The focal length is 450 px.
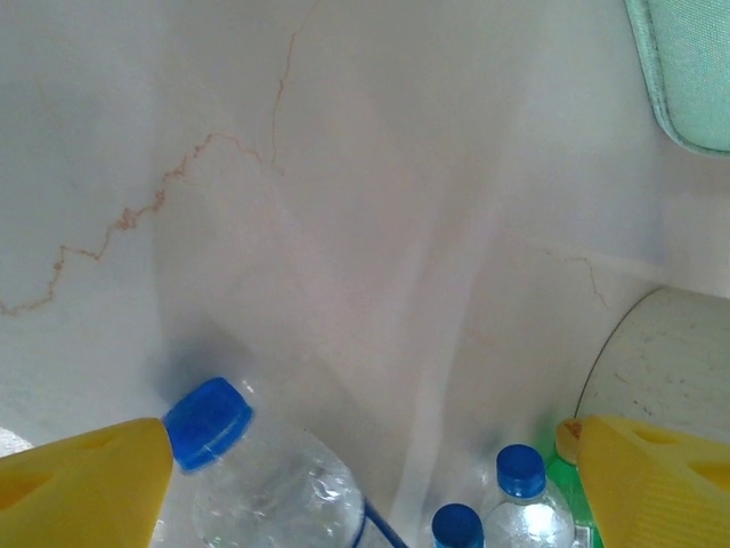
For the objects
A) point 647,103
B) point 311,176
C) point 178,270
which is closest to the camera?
point 178,270

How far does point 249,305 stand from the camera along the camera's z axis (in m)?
0.180

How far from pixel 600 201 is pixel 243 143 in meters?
0.256

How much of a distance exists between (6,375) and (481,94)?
22.5 cm

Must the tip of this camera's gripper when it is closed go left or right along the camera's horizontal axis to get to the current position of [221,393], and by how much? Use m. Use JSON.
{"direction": "left", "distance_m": 0.052}

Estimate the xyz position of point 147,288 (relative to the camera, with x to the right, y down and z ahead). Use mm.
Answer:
(-76, 5, 156)

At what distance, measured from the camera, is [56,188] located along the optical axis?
0.441 feet

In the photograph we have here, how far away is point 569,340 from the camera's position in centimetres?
33.7

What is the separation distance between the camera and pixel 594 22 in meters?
0.258

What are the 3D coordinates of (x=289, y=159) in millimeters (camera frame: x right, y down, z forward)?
(-30, -44, 174)

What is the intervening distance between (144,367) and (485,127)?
19.1 centimetres

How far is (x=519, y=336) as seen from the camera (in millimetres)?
296

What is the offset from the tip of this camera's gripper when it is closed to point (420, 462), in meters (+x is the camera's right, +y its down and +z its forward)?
(0.031, 0.080, 0.177)

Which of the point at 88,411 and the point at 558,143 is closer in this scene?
the point at 88,411

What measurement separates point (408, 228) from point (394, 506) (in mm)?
168

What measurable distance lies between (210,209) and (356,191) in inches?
2.49

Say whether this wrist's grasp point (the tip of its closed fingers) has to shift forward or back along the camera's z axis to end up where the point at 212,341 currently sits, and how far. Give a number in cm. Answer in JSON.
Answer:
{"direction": "forward", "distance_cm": 8.1}

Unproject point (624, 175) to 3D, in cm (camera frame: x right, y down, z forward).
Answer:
(18.7, -7.1, 32.2)

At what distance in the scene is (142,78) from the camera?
140 mm

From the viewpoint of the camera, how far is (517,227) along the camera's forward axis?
266 millimetres

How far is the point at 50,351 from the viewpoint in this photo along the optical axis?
0.144 m

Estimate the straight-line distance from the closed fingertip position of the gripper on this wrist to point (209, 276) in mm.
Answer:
101

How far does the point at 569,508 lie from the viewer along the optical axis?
307 millimetres

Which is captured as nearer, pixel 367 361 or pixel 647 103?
pixel 367 361

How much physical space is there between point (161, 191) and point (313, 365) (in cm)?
10.0

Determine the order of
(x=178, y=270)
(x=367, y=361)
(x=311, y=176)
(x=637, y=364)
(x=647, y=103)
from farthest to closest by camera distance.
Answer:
(x=637, y=364) → (x=647, y=103) → (x=367, y=361) → (x=311, y=176) → (x=178, y=270)

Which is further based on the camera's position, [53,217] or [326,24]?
[326,24]
